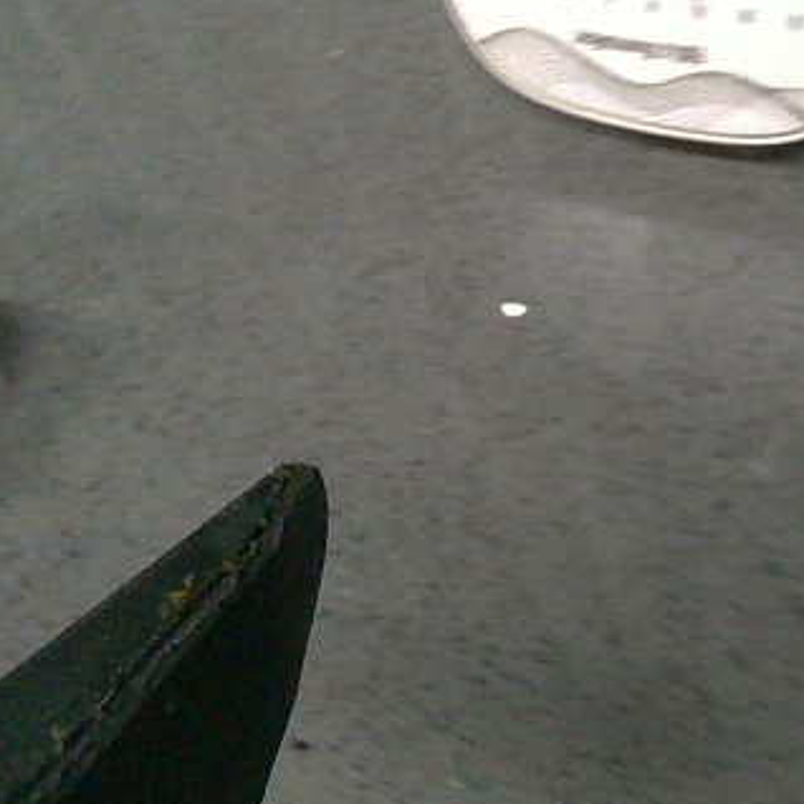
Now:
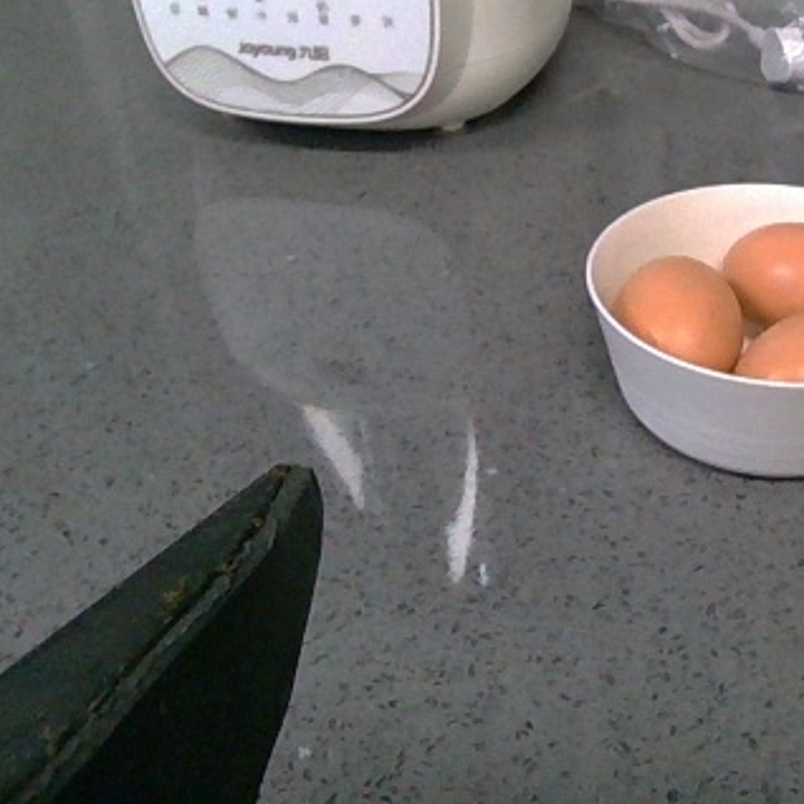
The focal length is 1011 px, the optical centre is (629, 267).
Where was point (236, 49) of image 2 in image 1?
[571, 37]
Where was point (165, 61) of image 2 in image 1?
[475, 40]
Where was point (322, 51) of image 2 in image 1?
[694, 52]
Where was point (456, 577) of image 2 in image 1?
out of view
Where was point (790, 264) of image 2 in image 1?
out of view
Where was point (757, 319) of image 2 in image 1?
out of view
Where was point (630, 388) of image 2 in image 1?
out of view
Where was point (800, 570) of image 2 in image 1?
out of view
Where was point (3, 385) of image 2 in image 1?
hidden
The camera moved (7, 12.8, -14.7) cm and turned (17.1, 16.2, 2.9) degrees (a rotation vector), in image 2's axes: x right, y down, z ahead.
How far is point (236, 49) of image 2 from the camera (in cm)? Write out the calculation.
In image 1: (571, 37)
Lens distortion: small
Corrected for the turn = (571, 37) rotated by (-17.1, -16.2, -2.9) degrees = (270, 351)
Shift in y = 351 − 49 = 302 px
Pixels from centre = 351 − 267 = 84 px
Depth = (focal length × move down − pixels from centre × move ahead) ÷ shift = (1011 × 12.8 − 84 × (-14.7)) ÷ 302 = (12940.8 − (-1234.8)) ÷ 302 = 14175.6 ÷ 302 = 46.9 cm
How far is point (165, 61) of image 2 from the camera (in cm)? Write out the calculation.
In image 1: (475, 40)
Lens distortion: small
Corrected for the turn = (475, 40) rotated by (-17.1, -16.2, -2.9) degrees = (161, 357)
Shift in y = 357 − 61 = 296 px
Pixels from centre = 357 − 267 = 90 px
Depth = (focal length × move down − pixels from centre × move ahead) ÷ shift = (1011 × 12.8 − 90 × (-14.7)) ÷ 296 = (12940.8 − (-1323)) ÷ 296 = 14263.8 ÷ 296 = 48.2 cm
